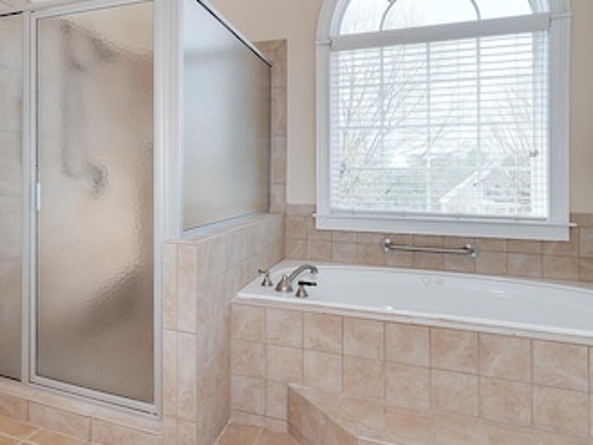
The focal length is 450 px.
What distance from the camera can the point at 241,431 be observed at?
6.98 feet

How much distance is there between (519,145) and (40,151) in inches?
103

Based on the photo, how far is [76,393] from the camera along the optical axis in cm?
194

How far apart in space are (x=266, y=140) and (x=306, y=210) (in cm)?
54

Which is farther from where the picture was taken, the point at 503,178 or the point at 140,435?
the point at 503,178

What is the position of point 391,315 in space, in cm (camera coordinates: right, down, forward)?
(36, 36, 205)

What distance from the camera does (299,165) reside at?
3.07 meters

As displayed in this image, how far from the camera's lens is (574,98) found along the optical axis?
9.23 ft

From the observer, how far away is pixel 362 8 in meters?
2.94

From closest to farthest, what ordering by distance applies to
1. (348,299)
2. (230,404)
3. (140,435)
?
(140,435) < (230,404) < (348,299)

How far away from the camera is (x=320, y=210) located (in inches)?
121

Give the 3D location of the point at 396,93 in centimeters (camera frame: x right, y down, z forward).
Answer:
(59, -82, 294)

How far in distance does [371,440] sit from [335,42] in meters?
2.24

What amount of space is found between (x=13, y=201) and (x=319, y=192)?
184 centimetres

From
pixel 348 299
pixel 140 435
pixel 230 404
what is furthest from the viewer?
pixel 348 299

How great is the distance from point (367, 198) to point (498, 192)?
0.70 m

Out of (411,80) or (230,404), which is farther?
(411,80)

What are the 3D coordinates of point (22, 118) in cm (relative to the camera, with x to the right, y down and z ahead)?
(-129, -49, 188)

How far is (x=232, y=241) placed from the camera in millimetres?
2136

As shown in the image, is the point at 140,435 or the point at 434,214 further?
the point at 434,214

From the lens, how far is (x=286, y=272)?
276 cm

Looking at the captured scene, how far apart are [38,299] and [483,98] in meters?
2.66

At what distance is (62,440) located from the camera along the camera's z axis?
6.13ft
